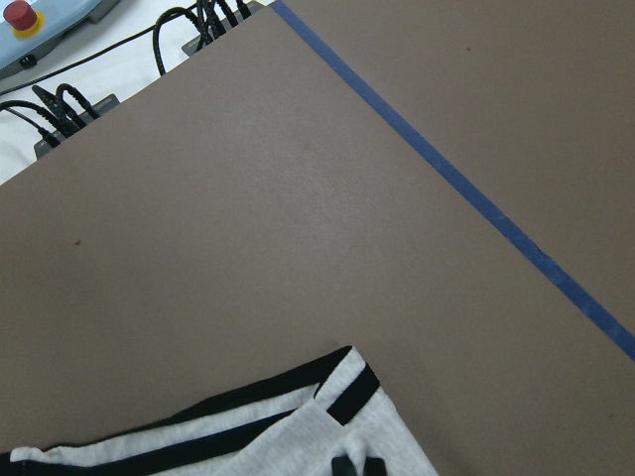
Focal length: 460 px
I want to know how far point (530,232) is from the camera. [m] 0.27
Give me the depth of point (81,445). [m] 0.25
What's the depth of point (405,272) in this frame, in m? 0.27
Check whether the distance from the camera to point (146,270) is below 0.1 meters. No.
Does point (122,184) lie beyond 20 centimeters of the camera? Yes.
